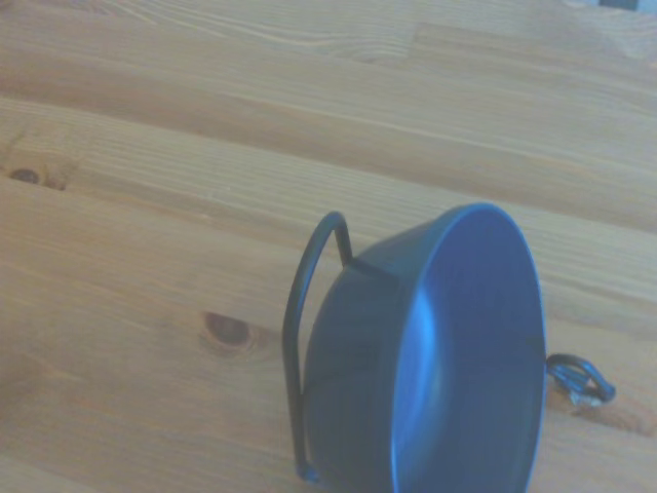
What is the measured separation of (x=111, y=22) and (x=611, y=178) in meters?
0.333

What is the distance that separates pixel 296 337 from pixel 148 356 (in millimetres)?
149

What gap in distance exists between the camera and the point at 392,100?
38.7 centimetres

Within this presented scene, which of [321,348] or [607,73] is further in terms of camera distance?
[607,73]

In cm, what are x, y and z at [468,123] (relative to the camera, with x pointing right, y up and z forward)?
(8.4, 7.5, 37.5)

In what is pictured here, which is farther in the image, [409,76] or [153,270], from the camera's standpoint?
[409,76]

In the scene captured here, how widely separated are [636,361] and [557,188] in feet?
0.333

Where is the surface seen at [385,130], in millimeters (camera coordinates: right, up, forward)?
(35, 71, 376)

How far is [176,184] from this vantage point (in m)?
0.363

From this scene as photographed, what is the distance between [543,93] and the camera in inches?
15.12

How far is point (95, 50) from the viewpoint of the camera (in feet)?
1.371

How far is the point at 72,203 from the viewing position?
35.9 cm

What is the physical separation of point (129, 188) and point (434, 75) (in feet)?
0.647

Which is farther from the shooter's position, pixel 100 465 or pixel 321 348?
pixel 100 465

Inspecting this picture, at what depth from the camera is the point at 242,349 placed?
12.25 inches

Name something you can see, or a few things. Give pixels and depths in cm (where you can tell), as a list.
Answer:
- thin black wire stand [292,340]
- small dark teal-blue bowl [441,359]: 29.5 cm

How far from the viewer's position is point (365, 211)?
348 millimetres

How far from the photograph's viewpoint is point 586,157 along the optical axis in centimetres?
35.9
